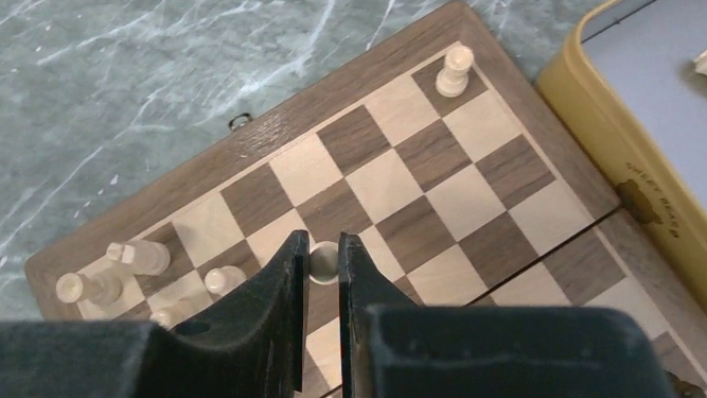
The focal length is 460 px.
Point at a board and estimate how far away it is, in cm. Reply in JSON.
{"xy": [457, 178], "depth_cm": 24.1}
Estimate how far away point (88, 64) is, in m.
0.300
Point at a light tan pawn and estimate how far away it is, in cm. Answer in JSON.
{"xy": [460, 56], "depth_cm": 22.3}
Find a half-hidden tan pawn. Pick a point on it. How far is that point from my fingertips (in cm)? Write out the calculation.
Where the fingertips would meet: at (327, 245), depth ≈ 14.9 cm
Half-hidden tan pawn: at (80, 288), depth ≈ 21.4 cm
Ahead = object depth − fingertip depth = 21.4 − 14.9 = 6.5 cm
Right of the fingertips ≈ -11.9 cm
Down from the fingertips ≈ 2.8 cm
Distance = √(ahead² + right² + down²) = √(6.5² + (-11.9)² + 2.8²) = 13.8 cm
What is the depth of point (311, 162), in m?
0.249
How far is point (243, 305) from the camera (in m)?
0.089
